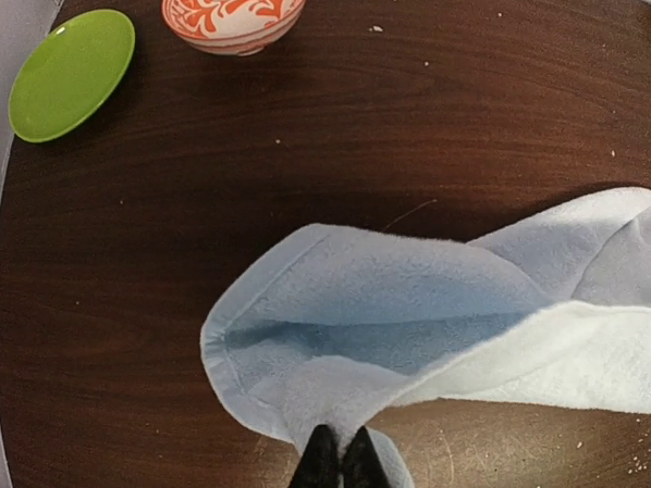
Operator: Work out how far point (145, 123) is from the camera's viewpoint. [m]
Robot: Its depth is about 0.267 metres.
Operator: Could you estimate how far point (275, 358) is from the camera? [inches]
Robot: Estimated at 8.9 inches.
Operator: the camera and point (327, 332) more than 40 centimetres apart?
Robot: Nope.
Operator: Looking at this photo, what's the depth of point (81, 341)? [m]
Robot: The camera is 0.233 metres from point (81, 341).
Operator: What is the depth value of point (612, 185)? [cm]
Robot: 26.2 centimetres or so.
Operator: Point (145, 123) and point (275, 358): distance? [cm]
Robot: roughly 21.2 centimetres
